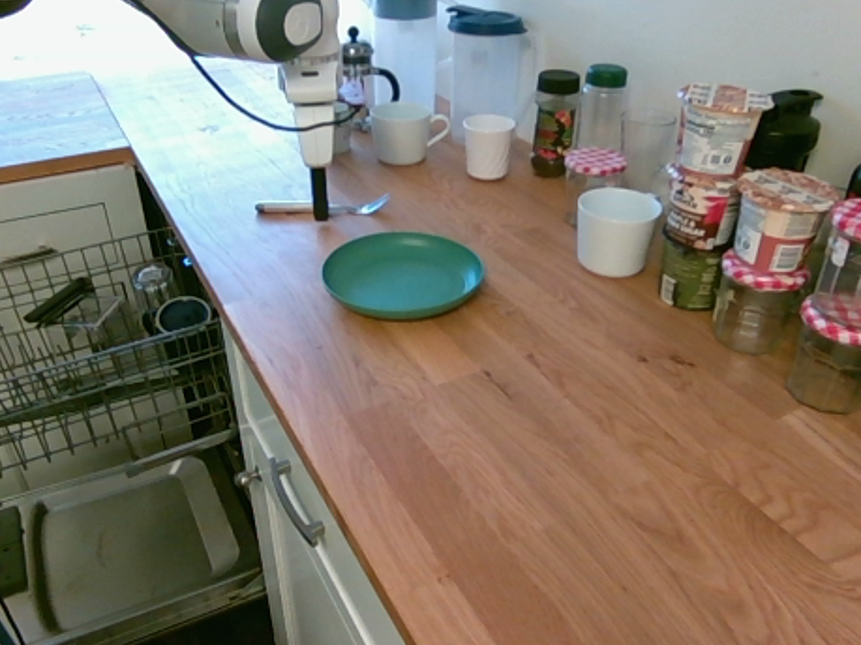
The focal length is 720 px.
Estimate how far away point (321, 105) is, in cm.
89.8
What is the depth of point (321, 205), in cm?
100.0
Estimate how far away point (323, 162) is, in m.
0.919
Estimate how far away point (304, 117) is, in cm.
89.2
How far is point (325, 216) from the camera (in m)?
1.013
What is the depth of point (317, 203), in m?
0.997
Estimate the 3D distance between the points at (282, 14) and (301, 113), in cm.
12.4
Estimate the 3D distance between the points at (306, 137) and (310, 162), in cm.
3.1
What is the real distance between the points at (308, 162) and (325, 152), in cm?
2.5
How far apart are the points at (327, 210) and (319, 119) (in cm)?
14.9
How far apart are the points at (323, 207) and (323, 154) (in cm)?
10.5
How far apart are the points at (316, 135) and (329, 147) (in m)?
0.021
